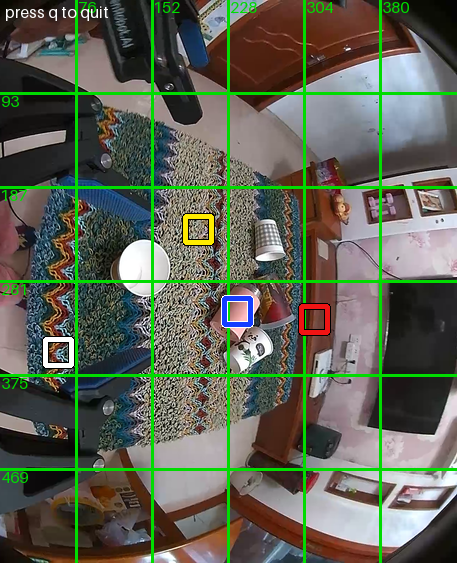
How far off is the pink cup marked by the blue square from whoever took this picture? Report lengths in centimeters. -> 39.0 cm
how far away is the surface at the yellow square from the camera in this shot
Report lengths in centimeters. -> 41.3 cm
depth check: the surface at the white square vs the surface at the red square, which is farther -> the surface at the red square
